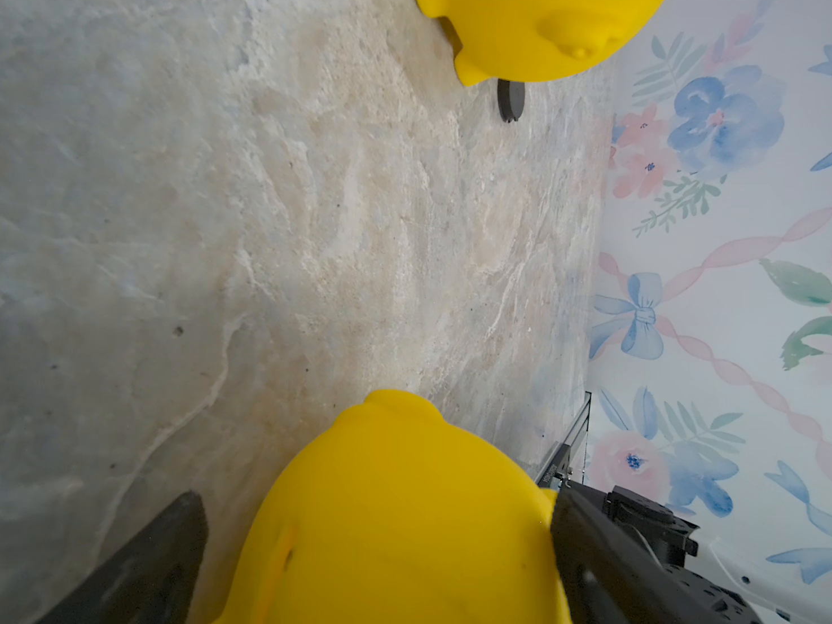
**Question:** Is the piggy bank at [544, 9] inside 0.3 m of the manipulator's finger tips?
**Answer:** Yes.

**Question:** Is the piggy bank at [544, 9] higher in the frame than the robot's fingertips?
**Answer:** Yes.

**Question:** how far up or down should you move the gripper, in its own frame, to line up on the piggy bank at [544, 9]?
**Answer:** 0.113 m up.

